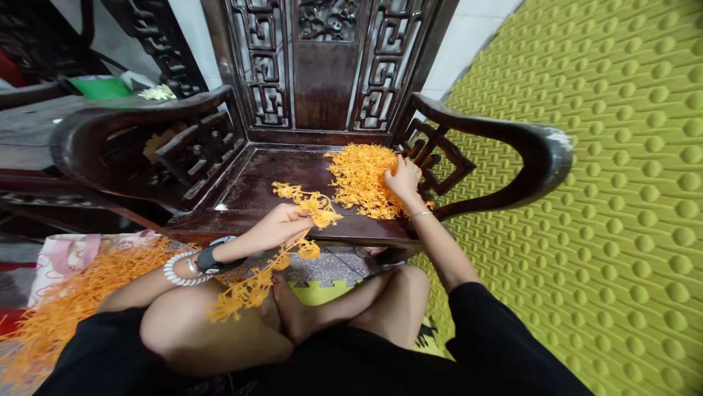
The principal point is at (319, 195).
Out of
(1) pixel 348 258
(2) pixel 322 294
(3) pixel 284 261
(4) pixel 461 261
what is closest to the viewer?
(3) pixel 284 261

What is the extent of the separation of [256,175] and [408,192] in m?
0.415

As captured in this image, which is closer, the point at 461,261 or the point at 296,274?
the point at 461,261

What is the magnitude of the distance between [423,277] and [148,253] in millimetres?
869

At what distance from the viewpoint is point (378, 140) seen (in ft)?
2.117

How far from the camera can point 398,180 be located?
15.10 inches

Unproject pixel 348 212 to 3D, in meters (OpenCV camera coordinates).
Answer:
(0.072, 0.056, 0.425)

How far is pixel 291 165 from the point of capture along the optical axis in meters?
0.569

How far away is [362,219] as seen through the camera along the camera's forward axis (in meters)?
0.398

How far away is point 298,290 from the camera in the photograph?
21.59 inches

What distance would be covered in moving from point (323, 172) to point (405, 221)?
288 millimetres

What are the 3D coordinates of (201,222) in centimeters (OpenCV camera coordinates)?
(-26.0, 8.0, 38.1)

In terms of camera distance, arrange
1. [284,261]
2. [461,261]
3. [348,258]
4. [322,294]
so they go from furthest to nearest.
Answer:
[348,258] > [322,294] > [461,261] > [284,261]

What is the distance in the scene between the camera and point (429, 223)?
32.3cm

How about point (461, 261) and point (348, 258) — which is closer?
point (461, 261)

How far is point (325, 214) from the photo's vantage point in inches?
8.33

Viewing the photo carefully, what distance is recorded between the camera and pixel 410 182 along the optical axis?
14.90 inches

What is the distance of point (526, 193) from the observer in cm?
23.4

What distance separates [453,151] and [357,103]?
353 mm

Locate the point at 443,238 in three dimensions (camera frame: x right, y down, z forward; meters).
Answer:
(0.217, 0.100, 0.304)

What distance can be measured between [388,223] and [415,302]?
0.304 meters

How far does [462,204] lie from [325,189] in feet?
0.993
